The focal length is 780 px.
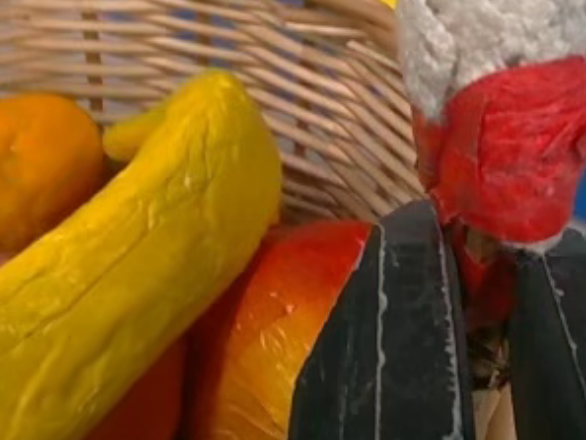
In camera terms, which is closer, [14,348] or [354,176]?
[14,348]

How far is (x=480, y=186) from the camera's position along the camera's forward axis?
81mm

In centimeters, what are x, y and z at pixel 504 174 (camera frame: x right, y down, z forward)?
(2.2, -0.5, 7.9)

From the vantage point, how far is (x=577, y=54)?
3.05 inches

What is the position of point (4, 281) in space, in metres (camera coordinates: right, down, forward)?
(-0.049, 0.010, 0.143)

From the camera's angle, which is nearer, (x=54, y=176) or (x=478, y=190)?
(x=478, y=190)

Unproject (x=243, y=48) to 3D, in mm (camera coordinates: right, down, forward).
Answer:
(-15, -54, 244)

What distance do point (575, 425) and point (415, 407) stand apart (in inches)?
0.53

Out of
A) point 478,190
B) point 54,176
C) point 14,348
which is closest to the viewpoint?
point 478,190

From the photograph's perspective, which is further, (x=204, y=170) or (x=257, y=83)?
(x=257, y=83)

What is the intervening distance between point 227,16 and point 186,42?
15mm

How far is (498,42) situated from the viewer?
7.8cm

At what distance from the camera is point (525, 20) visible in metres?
0.077

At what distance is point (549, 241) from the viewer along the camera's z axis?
80 millimetres

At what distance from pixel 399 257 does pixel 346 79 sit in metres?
0.163

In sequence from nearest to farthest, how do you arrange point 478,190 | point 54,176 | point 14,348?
point 478,190, point 14,348, point 54,176

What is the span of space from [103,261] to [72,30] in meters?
0.119

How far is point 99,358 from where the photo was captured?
0.147 m

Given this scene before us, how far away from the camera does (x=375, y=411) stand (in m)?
0.063

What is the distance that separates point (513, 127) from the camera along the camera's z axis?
7.8 centimetres

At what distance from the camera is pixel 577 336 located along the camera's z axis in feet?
0.222
